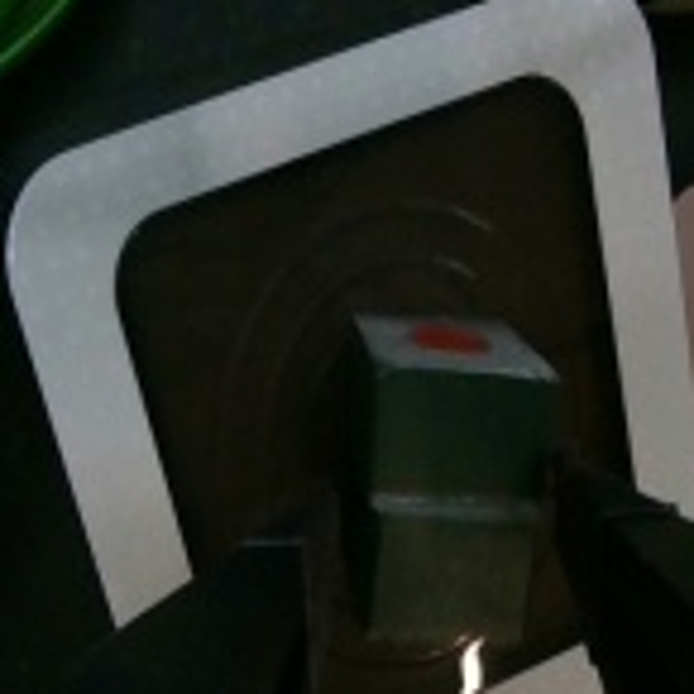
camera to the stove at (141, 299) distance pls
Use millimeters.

The camera is 167 mm from the stove at (141, 299).

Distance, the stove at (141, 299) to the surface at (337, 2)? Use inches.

Roughly 2.8 in.

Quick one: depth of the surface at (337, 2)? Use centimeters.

The surface at (337, 2) sits about 18.5 cm away.

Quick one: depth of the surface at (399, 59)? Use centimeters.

16.2 cm from the camera.

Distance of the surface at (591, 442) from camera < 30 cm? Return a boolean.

true

